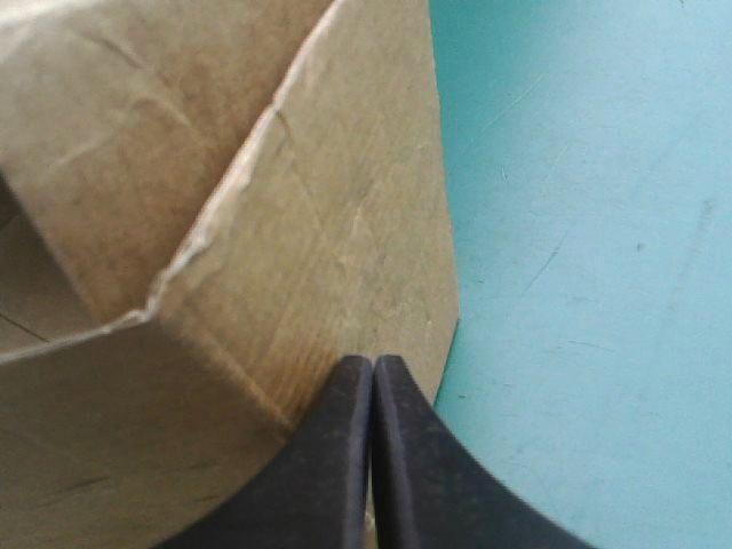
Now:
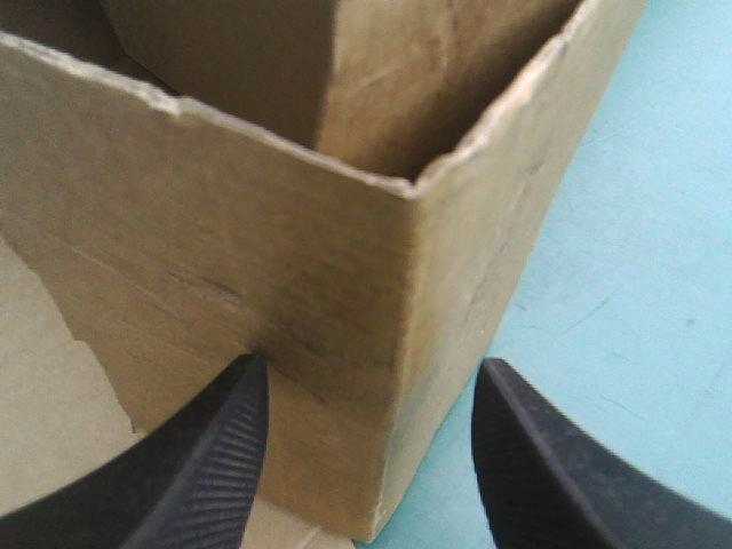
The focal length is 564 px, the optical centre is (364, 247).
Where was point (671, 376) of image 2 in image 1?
[633, 303]
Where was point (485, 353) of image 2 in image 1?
[455, 334]
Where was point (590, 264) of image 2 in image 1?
[533, 221]
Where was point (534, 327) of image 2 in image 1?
[495, 296]
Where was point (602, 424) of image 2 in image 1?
[577, 368]
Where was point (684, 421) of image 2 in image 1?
[654, 342]
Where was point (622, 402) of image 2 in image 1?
[592, 341]
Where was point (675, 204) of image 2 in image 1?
[600, 139]
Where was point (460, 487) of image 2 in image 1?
hidden
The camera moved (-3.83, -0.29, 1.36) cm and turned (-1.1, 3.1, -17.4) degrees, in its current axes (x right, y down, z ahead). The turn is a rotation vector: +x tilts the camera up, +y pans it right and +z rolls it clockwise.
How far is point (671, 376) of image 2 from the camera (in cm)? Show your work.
In image 1: (633, 303)
Lens distortion: small
With the camera's turn undone = (633, 303) rotated by (1.1, -3.1, 17.4) degrees = (570, 362)
Shift in x = 570 - 671 = -101 px
Pixels from centre = 570 - 364 = 206 px
Depth = (focal length * move right - pixels from centre * move ahead) / shift = (564 * (-3.83) - 206 * 1.36) / (-101) = (-2160.12 - 280.16) / (-101) = -2440.28 / (-101) = 24.2 cm
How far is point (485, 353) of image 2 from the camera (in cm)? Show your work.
In image 1: (455, 334)
Lens distortion: small
With the camera's turn undone = (455, 334) rotated by (1.1, -3.1, 17.4) degrees = (396, 341)
Shift in x = 396 - 485 = -89 px
Pixels from centre = 396 - 364 = 32 px
Depth = (focal length * move right - pixels from centre * move ahead) / shift = (564 * (-3.83) - 32 * 1.36) / (-89) = (-2160.12 - 43.52) / (-89) = -2203.64 / (-89) = 24.8 cm
